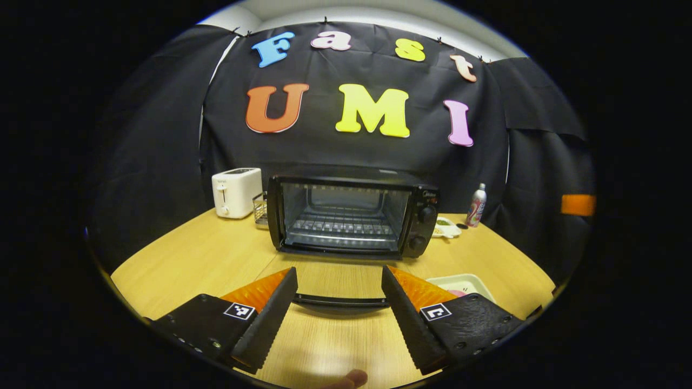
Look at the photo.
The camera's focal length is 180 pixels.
> For my depth test, please say which of the spot at x=275, y=126 and the wooden table at x=205, y=254 is the farther object.
The spot at x=275, y=126
> Taking depth into account, what's the distance between the spot at x=258, y=201 and the wooden table at x=205, y=254? (in meters)
0.219 meters
> Does the spot at x=441, y=112 sit beyond the 0.4 meters mark from the camera? Reply YES or NO.
YES
> Depth estimate for the spot at x=423, y=259, please. (in meters)
0.342 meters
> which is deeper the spot at x=258, y=201 or the spot at x=260, y=174
The spot at x=260, y=174
> So how far away from us is the spot at x=476, y=210 in this picture? (in meters)
0.483 meters
> 0.68 meters: is the spot at x=202, y=218 farther than that from the camera? Reply YES or NO.
NO
